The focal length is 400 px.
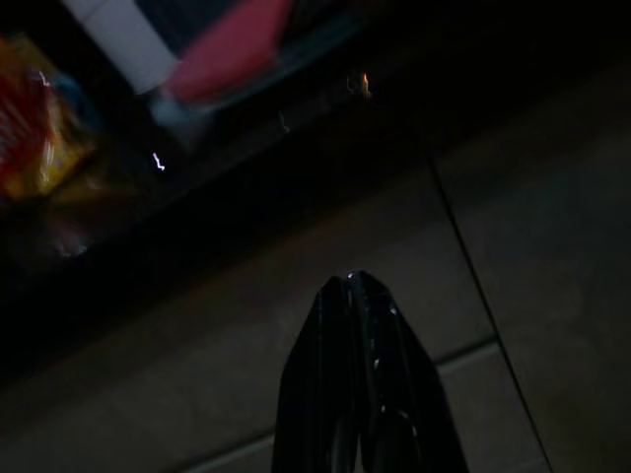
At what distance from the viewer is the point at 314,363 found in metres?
0.076

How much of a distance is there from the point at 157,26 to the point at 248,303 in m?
0.364

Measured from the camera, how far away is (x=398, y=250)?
0.833 ft

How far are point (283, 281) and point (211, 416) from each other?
0.159 meters

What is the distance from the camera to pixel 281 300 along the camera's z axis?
0.872ft

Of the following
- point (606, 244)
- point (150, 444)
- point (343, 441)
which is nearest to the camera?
point (343, 441)

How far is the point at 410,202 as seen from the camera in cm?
23.3

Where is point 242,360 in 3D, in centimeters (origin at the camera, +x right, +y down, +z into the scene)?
(-5.6, 9.3, 29.6)

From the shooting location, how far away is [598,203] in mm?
249

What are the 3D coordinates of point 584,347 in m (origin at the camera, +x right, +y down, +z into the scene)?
(0.230, 0.097, 0.340)

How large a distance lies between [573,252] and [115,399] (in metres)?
0.353

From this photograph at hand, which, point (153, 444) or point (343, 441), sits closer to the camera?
point (343, 441)

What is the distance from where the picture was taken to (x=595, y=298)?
304 millimetres

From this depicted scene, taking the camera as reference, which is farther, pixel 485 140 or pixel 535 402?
pixel 535 402

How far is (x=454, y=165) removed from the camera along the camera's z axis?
8.71 inches

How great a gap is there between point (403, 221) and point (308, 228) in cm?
5.8

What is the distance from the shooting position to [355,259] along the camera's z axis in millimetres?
253

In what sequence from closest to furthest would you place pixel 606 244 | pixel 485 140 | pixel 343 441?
pixel 343 441, pixel 485 140, pixel 606 244

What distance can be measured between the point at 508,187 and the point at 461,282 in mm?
77

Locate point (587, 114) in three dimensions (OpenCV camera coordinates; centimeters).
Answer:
(14.5, -6.5, 21.2)

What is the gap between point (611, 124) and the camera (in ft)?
0.716

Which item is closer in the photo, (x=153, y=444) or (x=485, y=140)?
(x=485, y=140)

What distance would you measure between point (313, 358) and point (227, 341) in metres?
0.221
